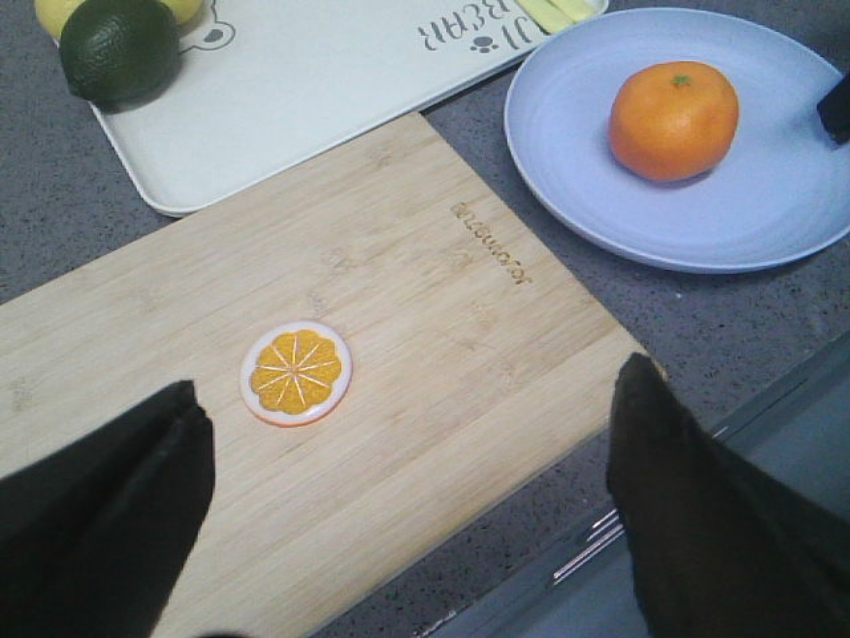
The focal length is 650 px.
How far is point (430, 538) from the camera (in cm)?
28.9
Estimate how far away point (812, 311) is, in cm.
36.4
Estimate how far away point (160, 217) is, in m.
0.412
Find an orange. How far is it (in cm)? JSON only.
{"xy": [674, 112], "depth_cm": 37.3}
